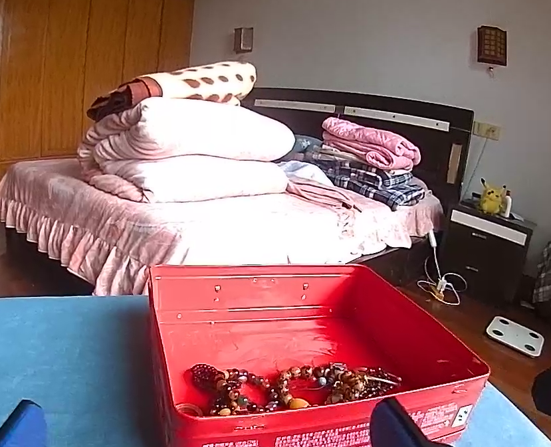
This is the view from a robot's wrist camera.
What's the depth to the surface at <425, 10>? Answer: I'd say 2.40 m.
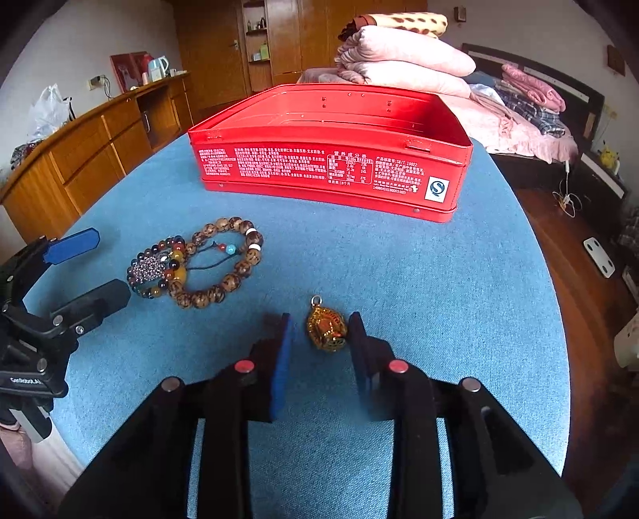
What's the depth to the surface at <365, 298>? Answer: I'd say 0.14 m.
